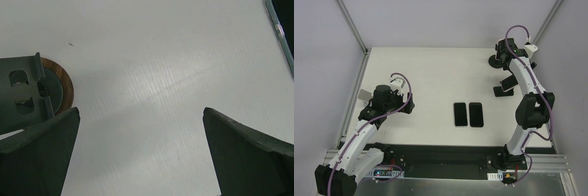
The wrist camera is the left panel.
Input: In the left-right direction, how far is the wooden disc @ 65,87 from the fingers in cm?
Output: left 9.8
